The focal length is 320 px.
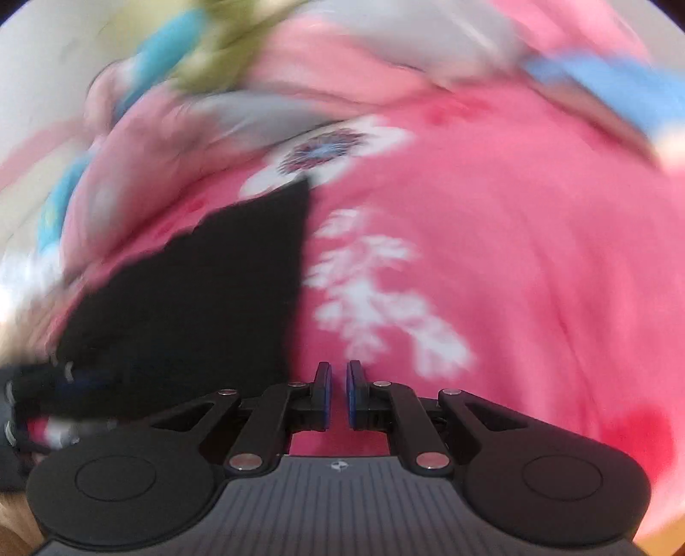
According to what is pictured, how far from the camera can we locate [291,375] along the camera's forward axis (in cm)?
17.3

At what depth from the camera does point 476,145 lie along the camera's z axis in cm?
31.1

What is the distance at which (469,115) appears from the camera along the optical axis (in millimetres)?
382

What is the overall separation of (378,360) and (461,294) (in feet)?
0.20

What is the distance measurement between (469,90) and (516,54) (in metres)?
0.12

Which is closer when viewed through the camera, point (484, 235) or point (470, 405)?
point (470, 405)

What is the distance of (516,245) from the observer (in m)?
0.18

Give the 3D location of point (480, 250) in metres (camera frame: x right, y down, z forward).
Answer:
(0.092, -0.029, 0.194)

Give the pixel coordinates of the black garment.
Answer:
[206,300]

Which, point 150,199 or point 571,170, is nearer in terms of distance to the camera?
point 571,170

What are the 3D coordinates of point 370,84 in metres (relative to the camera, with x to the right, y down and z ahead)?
(0.047, -0.320, 0.411)

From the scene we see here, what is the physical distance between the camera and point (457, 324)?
0.16m

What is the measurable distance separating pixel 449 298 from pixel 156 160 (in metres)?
0.52

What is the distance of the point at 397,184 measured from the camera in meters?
0.30

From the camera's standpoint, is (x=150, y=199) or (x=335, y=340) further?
(x=150, y=199)

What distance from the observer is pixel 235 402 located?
0.276ft

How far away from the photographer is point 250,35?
1.157 feet

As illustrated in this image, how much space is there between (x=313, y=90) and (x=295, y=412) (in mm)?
478
